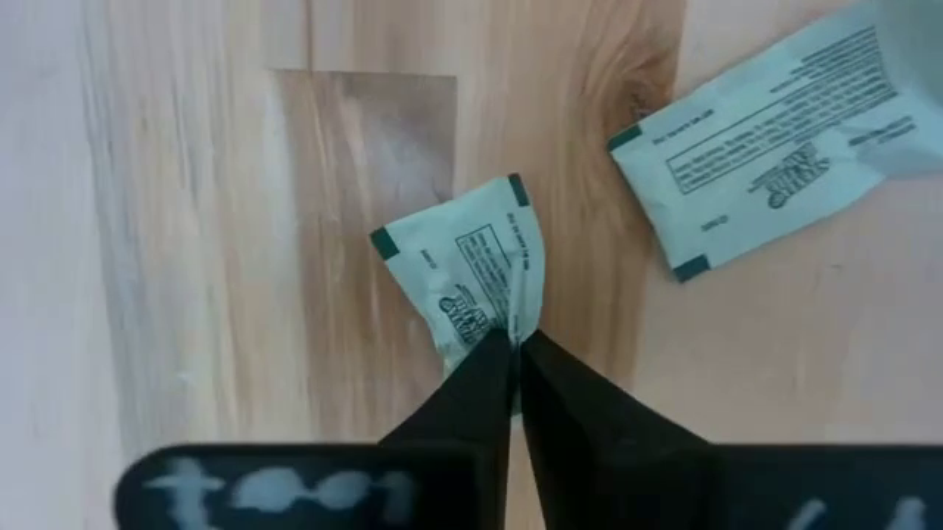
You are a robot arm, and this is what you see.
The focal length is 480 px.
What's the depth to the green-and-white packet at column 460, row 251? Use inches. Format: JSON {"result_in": 3.9}
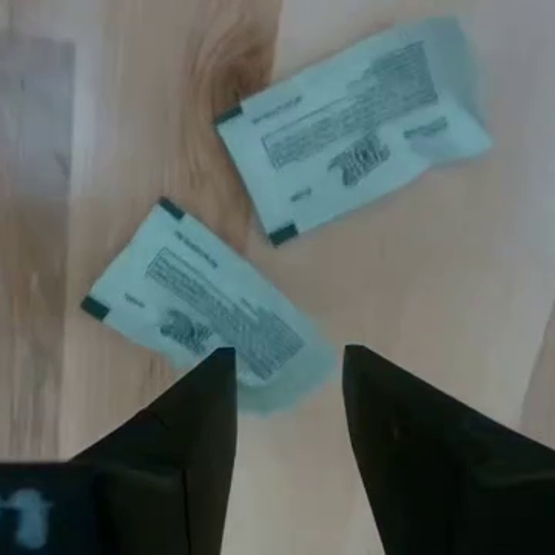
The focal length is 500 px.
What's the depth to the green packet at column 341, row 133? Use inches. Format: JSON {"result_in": 4.4}
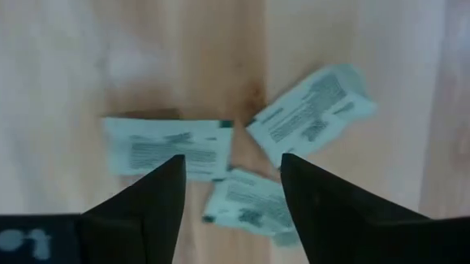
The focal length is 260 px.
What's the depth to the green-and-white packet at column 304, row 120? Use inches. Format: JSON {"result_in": 5.1}
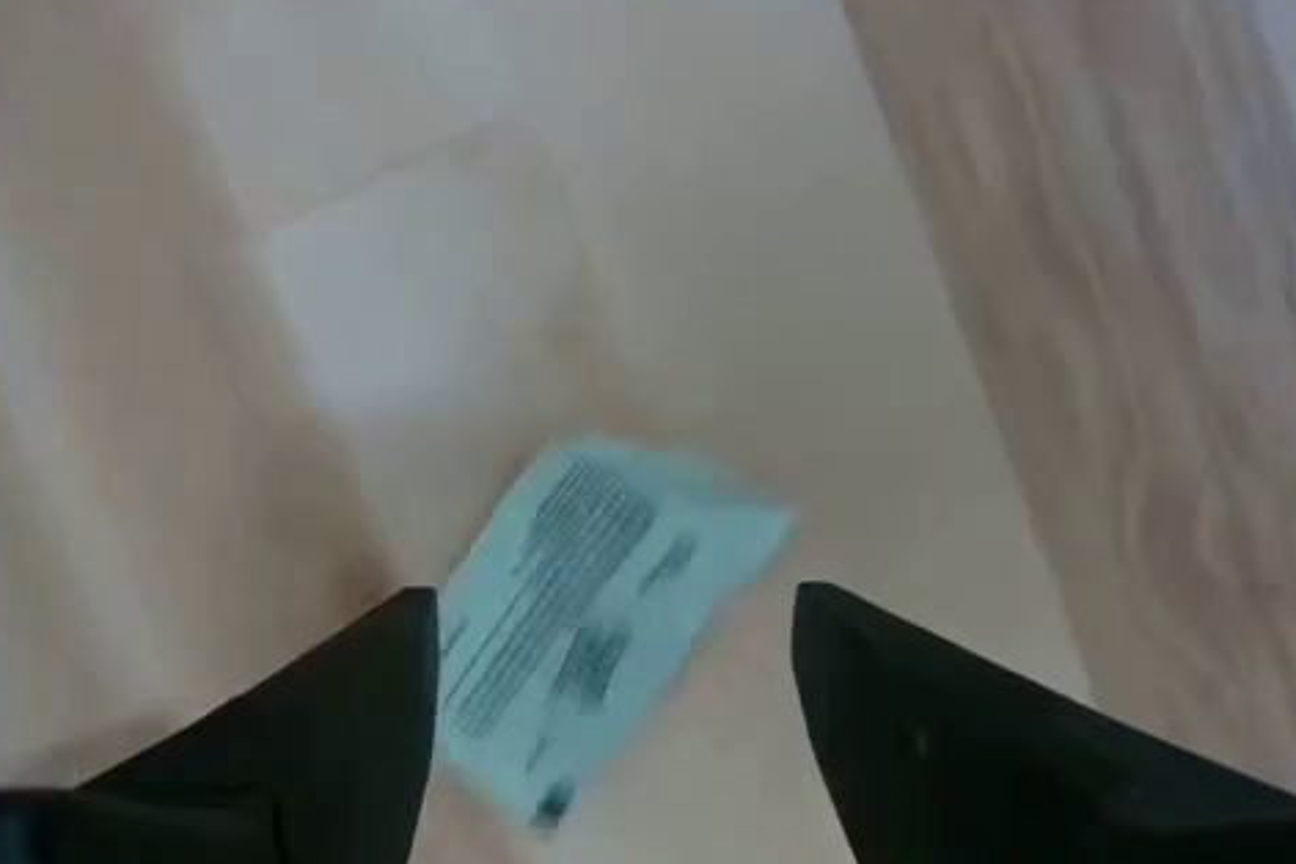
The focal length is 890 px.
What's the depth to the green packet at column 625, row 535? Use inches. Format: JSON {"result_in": 4.9}
